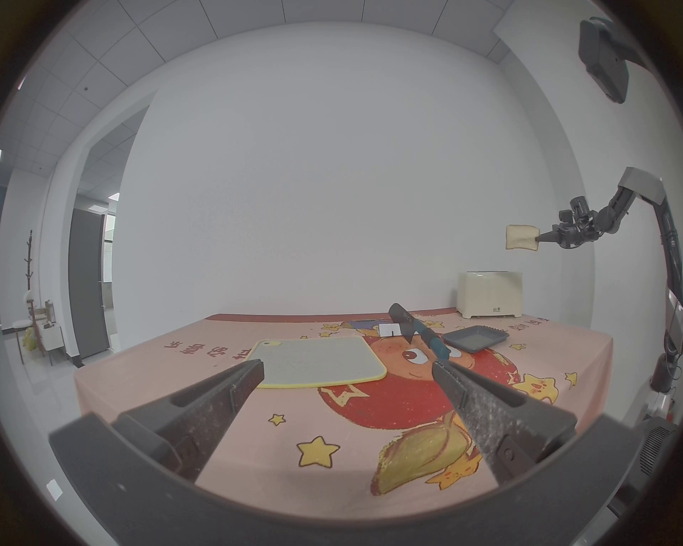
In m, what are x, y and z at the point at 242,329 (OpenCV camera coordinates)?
(-0.303, 0.177, 0.516)

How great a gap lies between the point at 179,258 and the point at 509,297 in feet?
4.409

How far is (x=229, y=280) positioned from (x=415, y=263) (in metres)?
0.772

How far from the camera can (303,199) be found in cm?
71.2

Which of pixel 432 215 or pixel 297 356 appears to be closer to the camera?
pixel 297 356

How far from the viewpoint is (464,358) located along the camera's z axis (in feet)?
0.986

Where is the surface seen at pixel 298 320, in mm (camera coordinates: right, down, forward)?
(-151, 172, 635)

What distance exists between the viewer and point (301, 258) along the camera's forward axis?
28.02 inches

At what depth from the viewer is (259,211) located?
703mm

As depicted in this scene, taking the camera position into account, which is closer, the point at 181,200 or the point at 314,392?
the point at 314,392

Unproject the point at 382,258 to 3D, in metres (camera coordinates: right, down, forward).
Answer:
(0.166, -0.053, 0.726)

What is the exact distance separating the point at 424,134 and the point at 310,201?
2.157 feet

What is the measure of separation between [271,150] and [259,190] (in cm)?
20.0

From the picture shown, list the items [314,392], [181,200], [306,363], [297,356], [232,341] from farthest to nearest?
[181,200] → [232,341] → [297,356] → [306,363] → [314,392]

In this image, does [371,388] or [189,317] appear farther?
[189,317]

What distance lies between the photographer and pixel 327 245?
2.351 feet

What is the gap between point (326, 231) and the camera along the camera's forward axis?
2.350 ft

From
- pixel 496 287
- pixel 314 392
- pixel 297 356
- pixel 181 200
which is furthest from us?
pixel 181 200

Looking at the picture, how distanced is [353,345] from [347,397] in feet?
0.580

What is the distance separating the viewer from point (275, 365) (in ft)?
1.009

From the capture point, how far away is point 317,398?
224 mm

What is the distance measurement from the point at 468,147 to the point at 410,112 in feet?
1.152

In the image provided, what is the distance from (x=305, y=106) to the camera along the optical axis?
0.709 m
